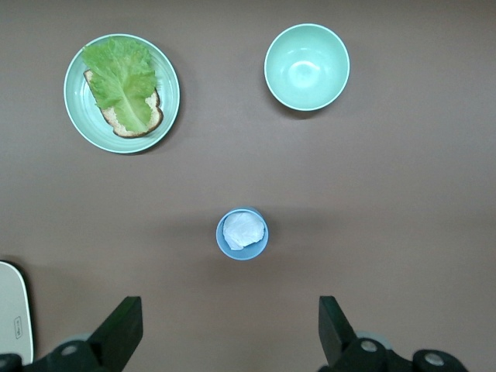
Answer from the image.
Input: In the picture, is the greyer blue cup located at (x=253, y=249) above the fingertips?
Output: yes
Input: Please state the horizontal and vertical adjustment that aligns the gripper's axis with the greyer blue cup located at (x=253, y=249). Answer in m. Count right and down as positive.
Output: (+0.015, +0.065)
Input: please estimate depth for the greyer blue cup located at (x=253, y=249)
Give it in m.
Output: 0.490
